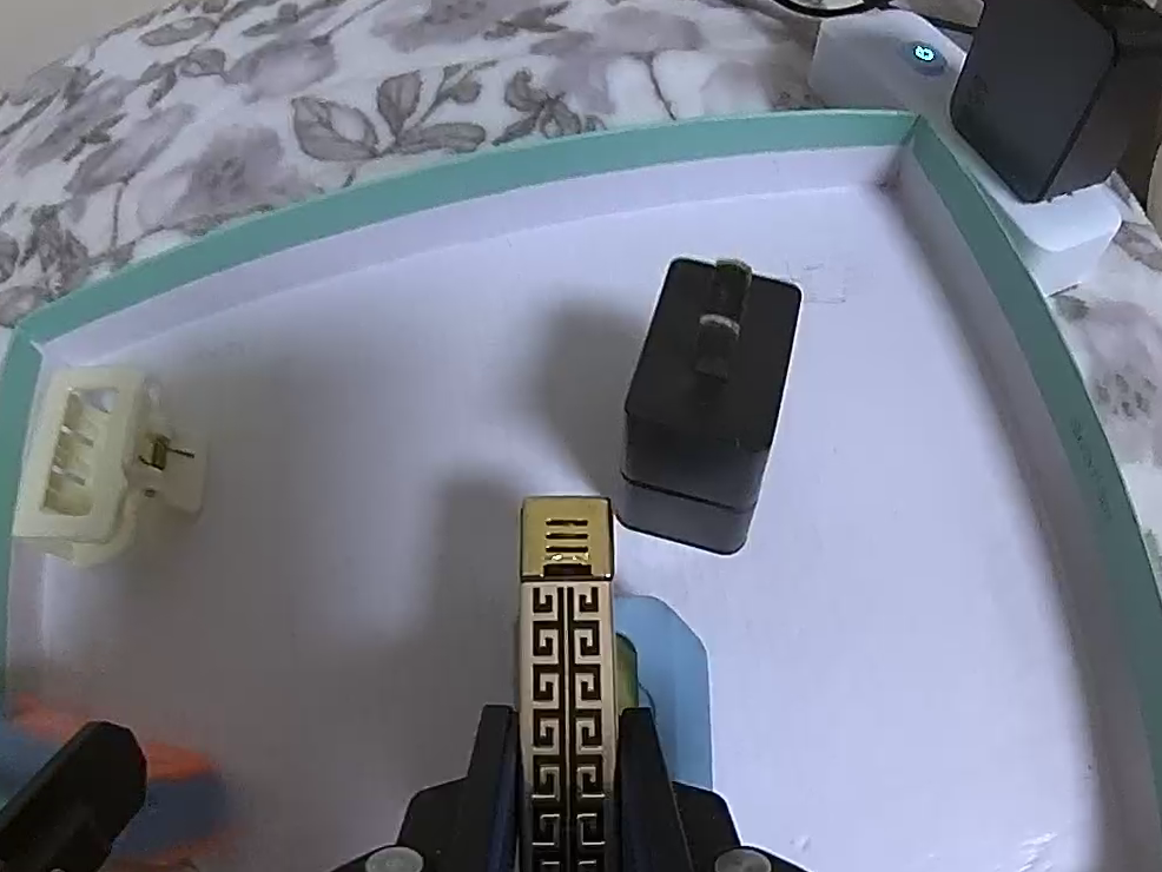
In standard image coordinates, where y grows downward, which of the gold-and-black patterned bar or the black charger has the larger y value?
the gold-and-black patterned bar
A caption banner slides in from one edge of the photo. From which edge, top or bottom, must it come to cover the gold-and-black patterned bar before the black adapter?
bottom
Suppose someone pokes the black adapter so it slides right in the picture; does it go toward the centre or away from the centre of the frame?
away from the centre
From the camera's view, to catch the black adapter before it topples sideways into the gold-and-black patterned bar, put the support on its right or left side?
left
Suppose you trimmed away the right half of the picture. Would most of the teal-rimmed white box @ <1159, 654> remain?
no
